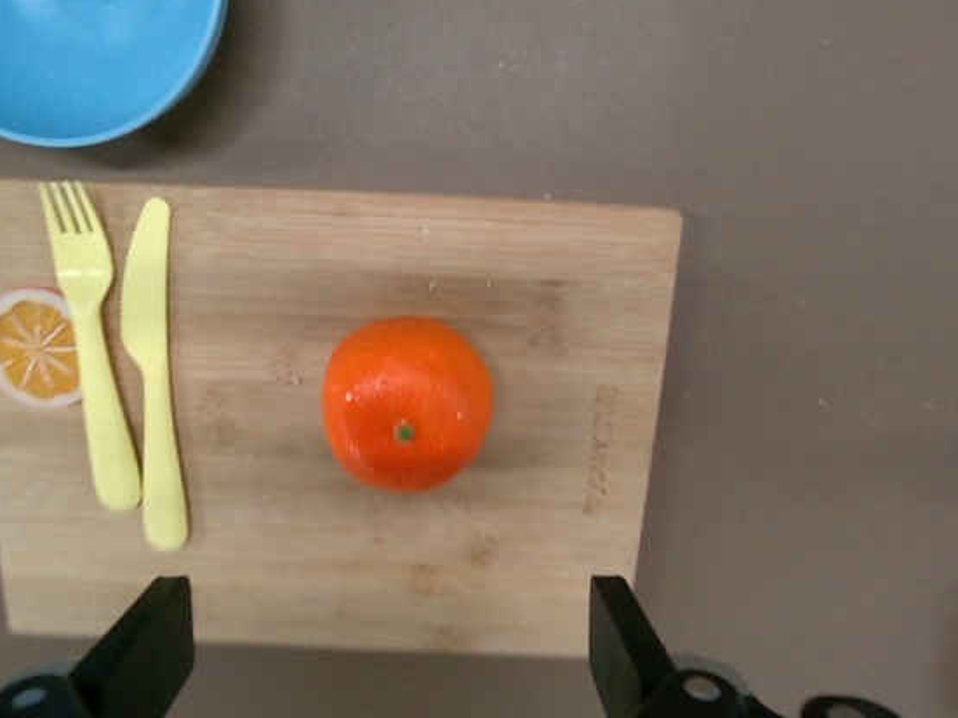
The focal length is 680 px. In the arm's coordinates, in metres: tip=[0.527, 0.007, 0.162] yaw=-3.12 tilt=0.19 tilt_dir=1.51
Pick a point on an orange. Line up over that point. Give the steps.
Orange: at (407, 397)
Where the gripper would land: (413, 417)
Gap right in the image ≈ -0.002 m
Gap up in the image ≈ 0.007 m
Image right, in the arm's axes = (cos(yaw), sin(yaw)) = (cos(-3.12), sin(-3.12)) = (-1.000, -0.022)
Image up, in the arm's axes = (-sin(yaw), cos(yaw)) = (0.022, -1.000)
Move = gap right * image right + gap up * image up = -0.002 * (-1.000, -0.022) + 0.007 * (0.022, -1.000) = (0.002, -0.007) m
New position = tip + move = (0.527, 0.007) + (0.002, -0.007) = (0.529, 0.000) m
Distance to move = sqrt(0.002^2 + (-0.007)^2) = 0.007 m
Already lined up (within 0.02 m)? 0.007 < 0.02, so yes
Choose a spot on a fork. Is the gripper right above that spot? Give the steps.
Fork: at (79, 242)
Where the gripper would land: (413, 417)
Gap right in the image ≈ -0.151 m
Gap up in the image ≈ 0.065 m
Image right, in the arm's axes = (cos(yaw), sin(yaw)) = (cos(-3.12), sin(-3.12)) = (-1.000, -0.022)
Image up, in the arm's axes = (-sin(yaw), cos(yaw)) = (0.022, -1.000)
Move = gap right * image right + gap up * image up = -0.151 * (-1.000, -0.022) + 0.065 * (0.022, -1.000) = (0.152, -0.062) m
New position = tip + move = (0.527, 0.007) + (0.152, -0.062) = (0.679, -0.055) m
Distance to move = sqrt(0.152^2 + (-0.062)^2) = 0.164 m
Lined up (within 0.02 m)? 0.164 >= 0.02, so no
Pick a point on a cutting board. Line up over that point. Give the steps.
Cutting board: at (299, 555)
Where the gripper would land: (413, 417)
Gap right in the image ≈ -0.063 m
Gap up in the image ≈ -0.098 m
Image right, in the arm's axes = (cos(yaw), sin(yaw)) = (cos(-3.12), sin(-3.12)) = (-1.000, -0.022)
Image up, in the arm's axes = (-sin(yaw), cos(yaw)) = (0.022, -1.000)
Move = gap right * image right + gap up * image up = -0.063 * (-1.000, -0.022) + (-0.098) * (0.022, -1.000) = (0.061, 0.099) m
New position = tip + move = (0.527, 0.007) + (0.061, 0.099) = (0.588, 0.106) m
Distance to move = sqrt(0.061^2 + 0.099^2) = 0.116 m
Already lined up (within 0.02 m)? 0.116 >= 0.02, so no
